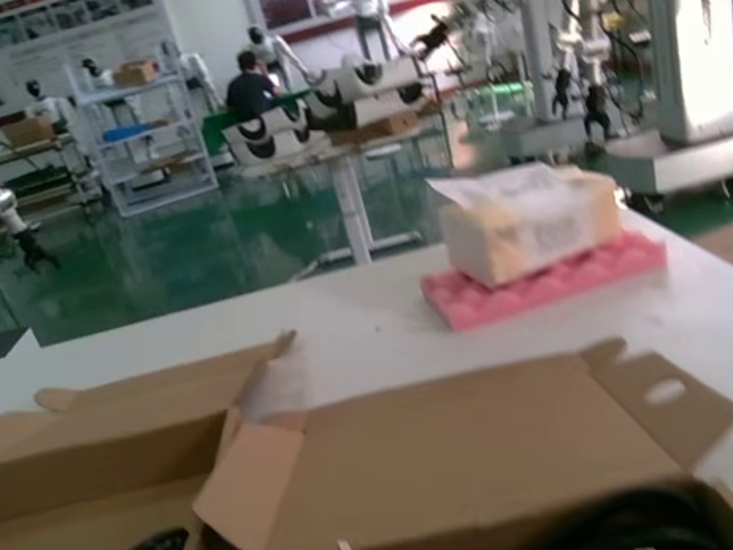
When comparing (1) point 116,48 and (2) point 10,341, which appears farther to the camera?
(1) point 116,48

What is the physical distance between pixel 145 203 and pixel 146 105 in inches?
40.67

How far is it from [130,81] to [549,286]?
6.54 meters

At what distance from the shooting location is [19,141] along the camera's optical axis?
6501 millimetres

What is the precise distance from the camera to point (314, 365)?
617mm

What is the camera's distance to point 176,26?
655.2cm

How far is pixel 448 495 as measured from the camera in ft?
1.10

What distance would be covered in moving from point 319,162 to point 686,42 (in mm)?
1335

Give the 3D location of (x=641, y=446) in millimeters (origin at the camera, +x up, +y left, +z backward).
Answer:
(-95, -153, -333)

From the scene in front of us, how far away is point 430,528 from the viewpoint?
31.1 centimetres

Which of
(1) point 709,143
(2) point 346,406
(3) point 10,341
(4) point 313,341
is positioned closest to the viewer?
(2) point 346,406

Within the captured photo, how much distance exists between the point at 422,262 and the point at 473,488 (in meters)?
0.49

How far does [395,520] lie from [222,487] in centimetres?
11.1

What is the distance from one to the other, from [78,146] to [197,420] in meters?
6.77

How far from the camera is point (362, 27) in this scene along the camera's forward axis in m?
6.50

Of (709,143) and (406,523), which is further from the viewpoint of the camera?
(709,143)

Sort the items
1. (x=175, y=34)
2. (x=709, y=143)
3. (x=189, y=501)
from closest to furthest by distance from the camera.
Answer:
(x=189, y=501), (x=709, y=143), (x=175, y=34)

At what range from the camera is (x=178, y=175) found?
643.4cm

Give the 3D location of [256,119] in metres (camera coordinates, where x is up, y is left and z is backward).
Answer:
(0.499, 0.354, -2.050)

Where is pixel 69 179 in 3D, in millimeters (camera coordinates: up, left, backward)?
(969, 3044, -6514)

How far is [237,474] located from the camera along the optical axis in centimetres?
38.8

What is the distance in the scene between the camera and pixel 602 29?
2.24 metres

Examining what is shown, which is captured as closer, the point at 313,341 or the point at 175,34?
the point at 313,341
